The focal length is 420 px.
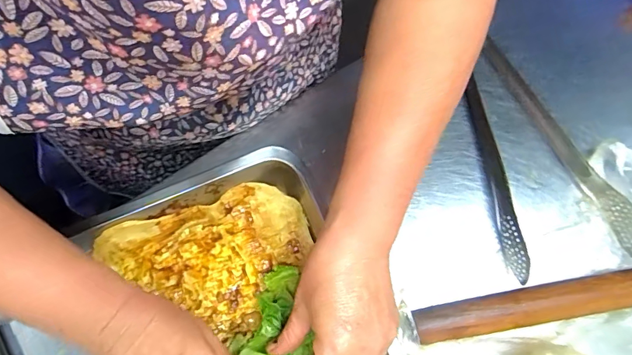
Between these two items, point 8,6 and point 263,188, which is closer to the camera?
point 8,6

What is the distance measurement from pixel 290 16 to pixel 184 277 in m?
0.267

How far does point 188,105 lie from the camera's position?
0.276 meters

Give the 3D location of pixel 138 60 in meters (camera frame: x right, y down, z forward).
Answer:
(-0.098, -0.064, 0.229)

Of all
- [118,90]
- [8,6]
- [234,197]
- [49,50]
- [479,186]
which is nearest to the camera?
[8,6]

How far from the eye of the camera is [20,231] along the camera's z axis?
0.915 ft

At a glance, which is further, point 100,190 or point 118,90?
point 100,190

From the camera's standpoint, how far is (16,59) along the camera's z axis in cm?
21.3

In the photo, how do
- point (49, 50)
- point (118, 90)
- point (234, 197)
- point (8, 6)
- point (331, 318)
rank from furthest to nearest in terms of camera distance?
1. point (234, 197)
2. point (331, 318)
3. point (118, 90)
4. point (49, 50)
5. point (8, 6)

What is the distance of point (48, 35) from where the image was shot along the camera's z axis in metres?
0.212

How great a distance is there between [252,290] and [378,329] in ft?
0.482

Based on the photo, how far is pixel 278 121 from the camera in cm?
48.9

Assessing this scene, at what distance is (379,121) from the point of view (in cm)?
29.3

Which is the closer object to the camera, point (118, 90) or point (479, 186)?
point (118, 90)

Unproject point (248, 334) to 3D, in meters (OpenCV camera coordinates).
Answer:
(-0.061, 0.142, 0.370)

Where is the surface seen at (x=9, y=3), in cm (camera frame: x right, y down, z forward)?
(-14.3, -8.1, 19.3)

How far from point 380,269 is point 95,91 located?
224mm

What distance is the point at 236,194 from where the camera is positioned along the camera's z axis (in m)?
0.415

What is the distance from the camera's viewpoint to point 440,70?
0.955ft

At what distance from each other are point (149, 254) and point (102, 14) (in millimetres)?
274

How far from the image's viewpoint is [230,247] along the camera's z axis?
16.12 inches

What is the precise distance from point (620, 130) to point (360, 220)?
0.370 m

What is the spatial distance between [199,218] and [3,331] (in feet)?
0.680
